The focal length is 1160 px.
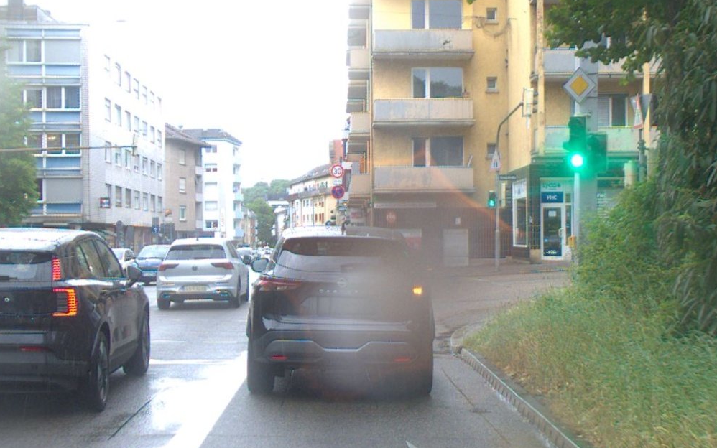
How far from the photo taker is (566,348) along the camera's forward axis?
1117 centimetres

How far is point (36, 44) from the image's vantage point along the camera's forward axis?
7444cm

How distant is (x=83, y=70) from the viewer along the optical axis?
7434 cm

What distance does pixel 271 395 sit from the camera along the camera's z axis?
34.6 ft

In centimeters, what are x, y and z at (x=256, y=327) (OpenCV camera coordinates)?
(-92, 89, 1045)

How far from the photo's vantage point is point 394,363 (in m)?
10.5

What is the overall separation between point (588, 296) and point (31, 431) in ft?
21.4

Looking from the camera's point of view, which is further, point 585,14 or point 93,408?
point 585,14

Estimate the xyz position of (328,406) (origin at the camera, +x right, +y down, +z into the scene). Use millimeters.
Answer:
(-268, 1566, 10440)

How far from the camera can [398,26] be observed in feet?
172

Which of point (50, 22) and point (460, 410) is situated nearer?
point (460, 410)

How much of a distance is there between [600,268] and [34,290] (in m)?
6.84

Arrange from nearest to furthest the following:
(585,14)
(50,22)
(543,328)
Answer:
1. (543,328)
2. (585,14)
3. (50,22)

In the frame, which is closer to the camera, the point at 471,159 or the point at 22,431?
the point at 22,431

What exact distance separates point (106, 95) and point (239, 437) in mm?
72192

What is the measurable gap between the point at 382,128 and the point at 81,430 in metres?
43.5

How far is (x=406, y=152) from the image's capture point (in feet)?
172

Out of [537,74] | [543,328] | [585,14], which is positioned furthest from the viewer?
[537,74]

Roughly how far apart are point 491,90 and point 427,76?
2.96m

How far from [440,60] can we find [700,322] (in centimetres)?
4380

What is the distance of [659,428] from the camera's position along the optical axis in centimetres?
740

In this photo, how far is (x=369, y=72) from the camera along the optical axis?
187 feet

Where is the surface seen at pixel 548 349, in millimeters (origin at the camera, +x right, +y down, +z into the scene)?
(1924, 1208, 11716)
